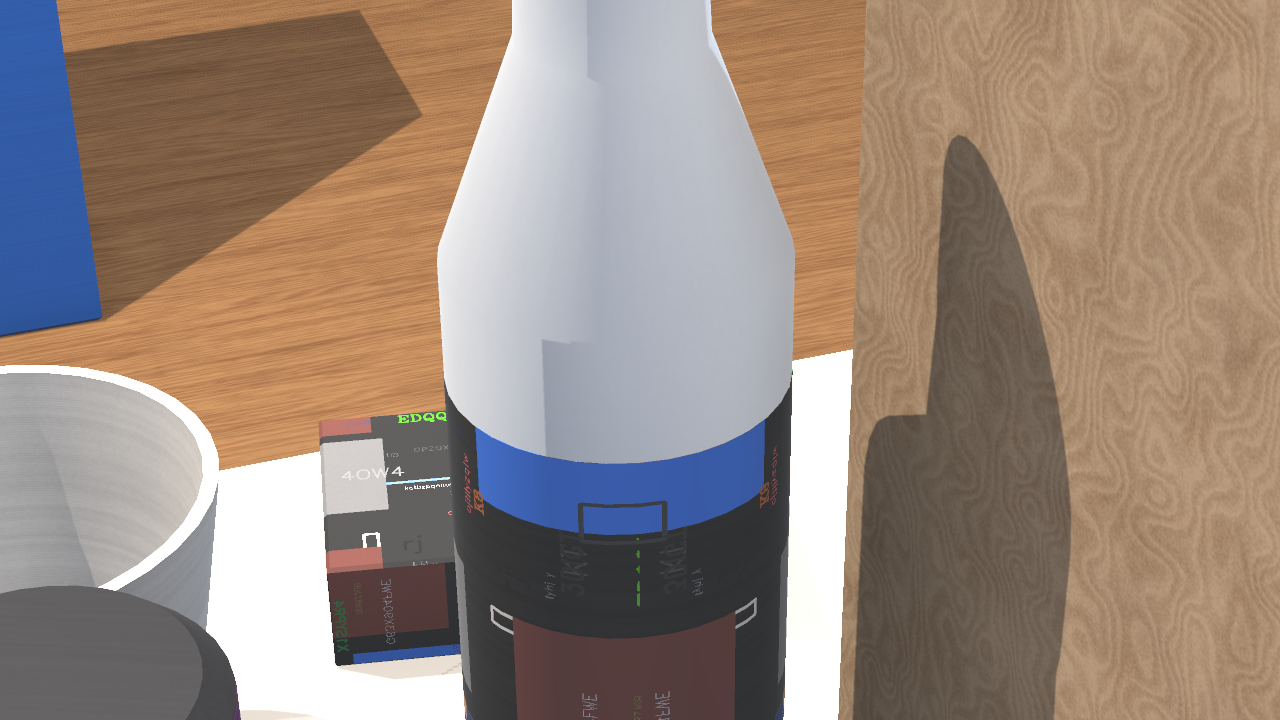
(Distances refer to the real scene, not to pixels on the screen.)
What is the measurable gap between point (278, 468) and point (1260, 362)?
1.059 feet

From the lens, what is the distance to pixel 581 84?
380 mm

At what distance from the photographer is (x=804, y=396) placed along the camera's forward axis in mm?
631

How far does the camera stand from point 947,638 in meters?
0.442

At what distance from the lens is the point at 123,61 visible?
227.1cm

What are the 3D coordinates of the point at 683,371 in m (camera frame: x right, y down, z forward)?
(0.007, 0.002, 0.394)

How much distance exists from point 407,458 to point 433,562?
40 millimetres

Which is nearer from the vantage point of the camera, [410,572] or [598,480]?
[598,480]

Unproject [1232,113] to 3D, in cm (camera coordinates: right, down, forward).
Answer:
(7.9, -3.3, 32.7)

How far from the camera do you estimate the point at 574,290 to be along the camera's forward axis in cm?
38.7

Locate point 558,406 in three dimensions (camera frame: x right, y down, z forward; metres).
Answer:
(-0.013, 0.007, 0.396)

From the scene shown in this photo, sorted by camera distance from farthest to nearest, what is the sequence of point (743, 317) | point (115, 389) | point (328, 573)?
point (328, 573) > point (115, 389) > point (743, 317)

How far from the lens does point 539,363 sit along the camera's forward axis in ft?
1.290

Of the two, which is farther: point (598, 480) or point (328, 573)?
point (328, 573)

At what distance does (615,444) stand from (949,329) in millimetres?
61

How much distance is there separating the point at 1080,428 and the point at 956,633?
0.069 meters

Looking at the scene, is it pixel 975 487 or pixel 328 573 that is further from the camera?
pixel 328 573

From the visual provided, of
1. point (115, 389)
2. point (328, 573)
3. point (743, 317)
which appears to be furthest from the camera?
point (328, 573)

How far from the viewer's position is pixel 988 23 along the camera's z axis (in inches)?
14.93

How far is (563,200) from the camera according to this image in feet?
1.263

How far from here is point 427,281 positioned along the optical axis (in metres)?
1.918

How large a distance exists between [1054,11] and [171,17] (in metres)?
2.076

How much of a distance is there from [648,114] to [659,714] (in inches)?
4.34
